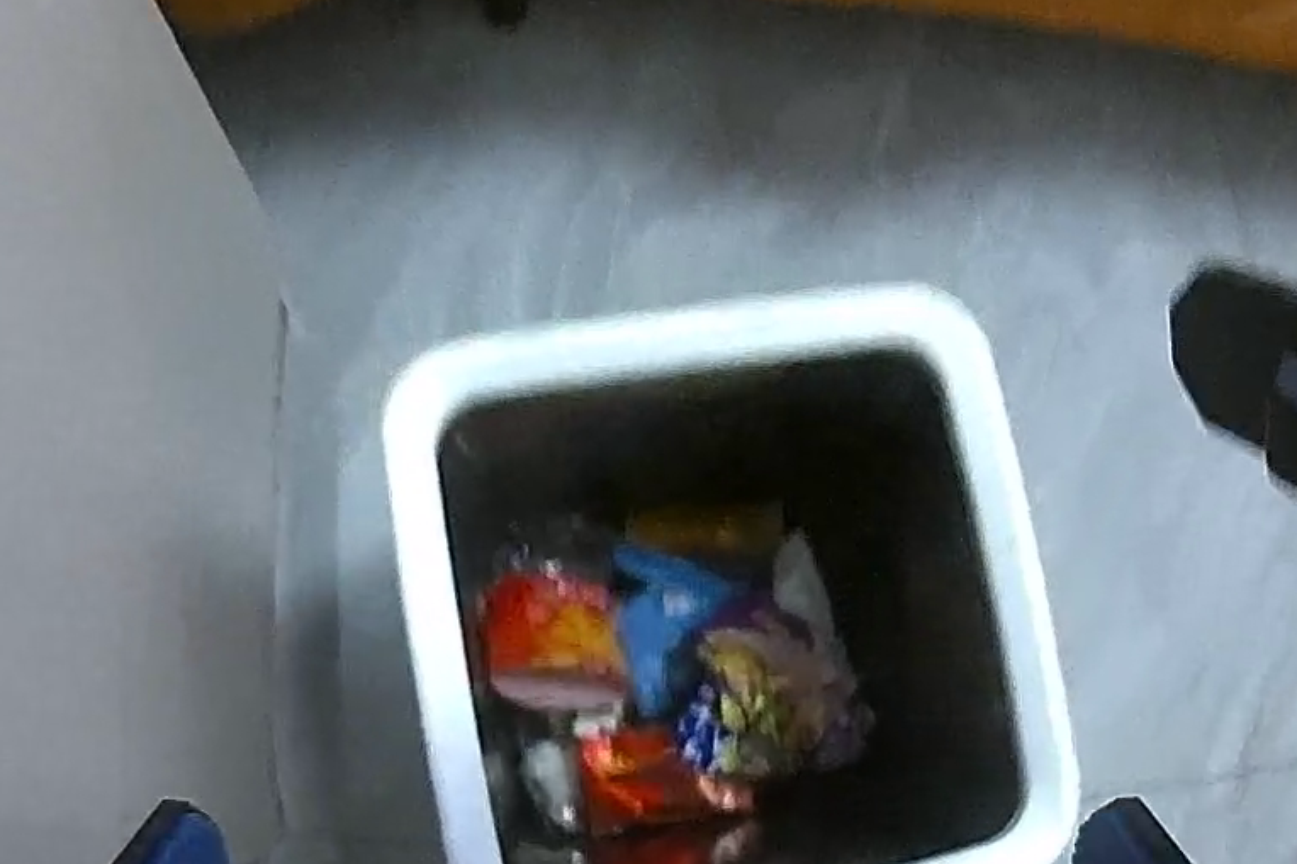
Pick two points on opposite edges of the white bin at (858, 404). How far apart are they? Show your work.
Real size ~ 20.9 cm
Opposite edges: (416, 682), (1040, 567)
Apparent size = sqrt((1040 - 416)**2 + (682 - 567)**2) = 635 px
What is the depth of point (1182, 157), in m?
0.707
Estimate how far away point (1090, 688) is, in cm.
63.3
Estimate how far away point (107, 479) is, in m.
0.316
